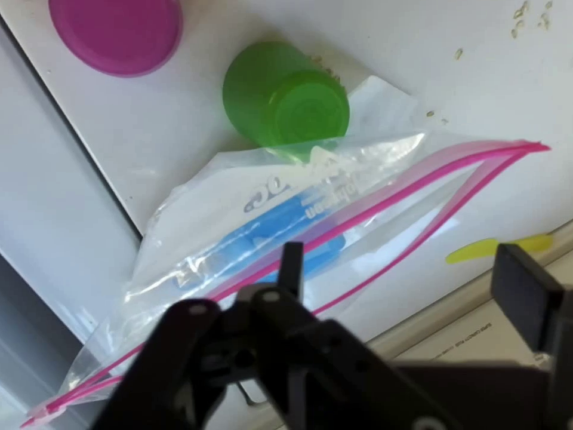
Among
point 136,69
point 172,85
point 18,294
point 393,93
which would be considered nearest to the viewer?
point 136,69

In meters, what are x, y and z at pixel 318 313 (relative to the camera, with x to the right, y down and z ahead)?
(0.034, 0.104, 0.461)

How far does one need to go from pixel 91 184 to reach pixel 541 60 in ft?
1.363

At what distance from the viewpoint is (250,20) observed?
31.2cm

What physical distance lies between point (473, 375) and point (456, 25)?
0.350 m

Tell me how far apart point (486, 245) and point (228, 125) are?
34.4cm

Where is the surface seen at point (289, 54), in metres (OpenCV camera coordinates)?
(0.002, -0.106, 0.289)

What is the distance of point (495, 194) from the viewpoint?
0.472 metres

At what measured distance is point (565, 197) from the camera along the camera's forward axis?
20.26 inches

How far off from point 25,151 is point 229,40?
0.513ft

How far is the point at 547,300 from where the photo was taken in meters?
0.121

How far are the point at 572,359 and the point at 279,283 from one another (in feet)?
0.246

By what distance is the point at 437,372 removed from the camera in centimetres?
9.1

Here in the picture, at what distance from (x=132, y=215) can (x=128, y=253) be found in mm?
34

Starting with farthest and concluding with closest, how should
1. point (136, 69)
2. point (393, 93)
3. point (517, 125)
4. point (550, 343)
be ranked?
1. point (517, 125)
2. point (393, 93)
3. point (136, 69)
4. point (550, 343)

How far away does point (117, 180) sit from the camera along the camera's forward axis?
1.092 ft

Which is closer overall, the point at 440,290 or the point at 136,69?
the point at 136,69

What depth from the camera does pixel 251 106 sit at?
0.270m

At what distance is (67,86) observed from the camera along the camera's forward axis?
29.7cm

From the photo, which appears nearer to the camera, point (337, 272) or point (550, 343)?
point (550, 343)

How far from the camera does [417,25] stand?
35.1cm

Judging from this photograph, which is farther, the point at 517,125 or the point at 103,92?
the point at 517,125

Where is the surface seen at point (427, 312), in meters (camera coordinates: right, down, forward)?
(0.172, 0.119, 0.524)
